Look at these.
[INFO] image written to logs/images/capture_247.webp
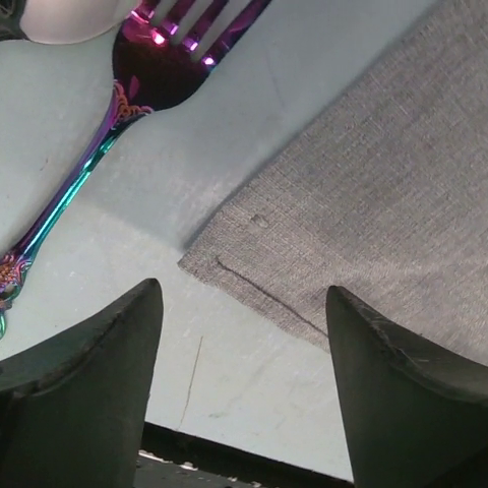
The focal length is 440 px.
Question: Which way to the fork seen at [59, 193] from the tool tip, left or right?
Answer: left

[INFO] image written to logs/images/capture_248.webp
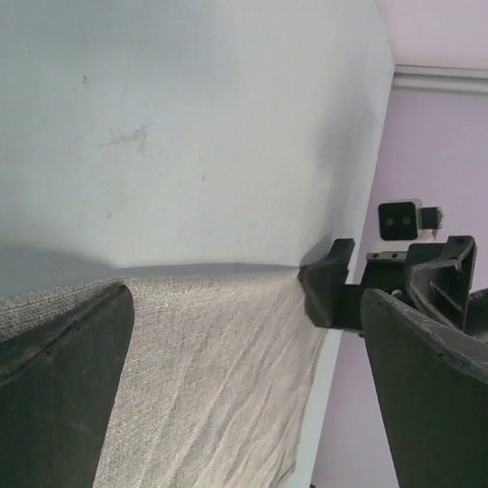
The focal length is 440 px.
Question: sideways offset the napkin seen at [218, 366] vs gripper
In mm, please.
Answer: left 13

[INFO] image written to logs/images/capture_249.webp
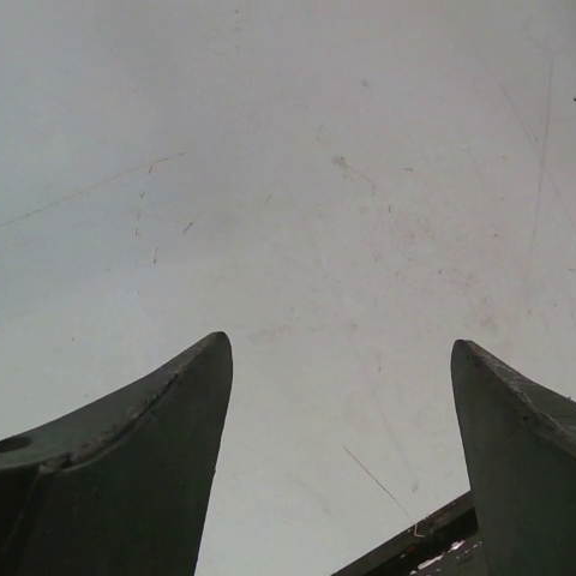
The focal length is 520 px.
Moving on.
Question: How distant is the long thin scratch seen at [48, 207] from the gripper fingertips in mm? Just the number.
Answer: 279

